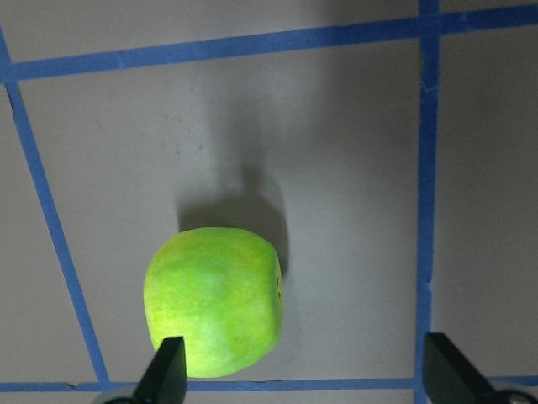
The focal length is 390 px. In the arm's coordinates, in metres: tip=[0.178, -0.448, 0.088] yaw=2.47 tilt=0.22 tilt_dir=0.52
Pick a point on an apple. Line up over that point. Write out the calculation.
Apple: at (213, 279)
Going straight down, the gripper lands at: (303, 246)
Gap right in the image ≈ -0.042 m
Gap up in the image ≈ 0.011 m (as if seen from straight overhead; perspective puts the point's pixel below the landing spot)
Image right, in the arm's axes = (cos(yaw), sin(yaw)) = (cos(2.47), sin(2.47)) = (-0.783, 0.622)
Image up, in the arm's axes = (-sin(yaw), cos(yaw)) = (-0.622, -0.783)
Move = gap right · image right + gap up · image up = -0.042 · (-0.783, 0.622) + 0.011 · (-0.622, -0.783) = (0.026, -0.035) m
Target = tip + move = (0.178, -0.448) + (0.026, -0.035) = (0.204, -0.483) m
Length of the move = √(0.026² + (-0.035)²) = 0.044 m
Lined up before the move (within 0.02 m)? 0.044 ≥ 0.02, so no
